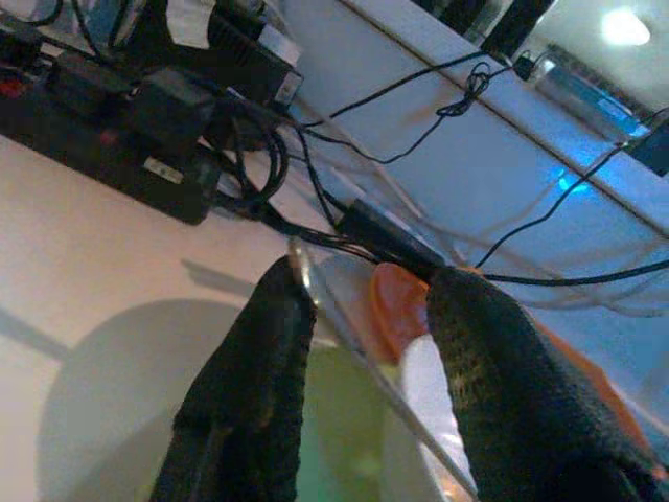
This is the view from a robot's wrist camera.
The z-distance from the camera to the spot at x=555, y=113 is 42.9cm.
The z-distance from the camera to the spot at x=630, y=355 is 47.2cm.
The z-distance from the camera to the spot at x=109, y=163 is 25.9cm.
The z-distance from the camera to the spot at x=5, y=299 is 16.5cm.
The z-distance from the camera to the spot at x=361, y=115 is 50.3cm.
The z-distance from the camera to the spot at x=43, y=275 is 18.4cm.
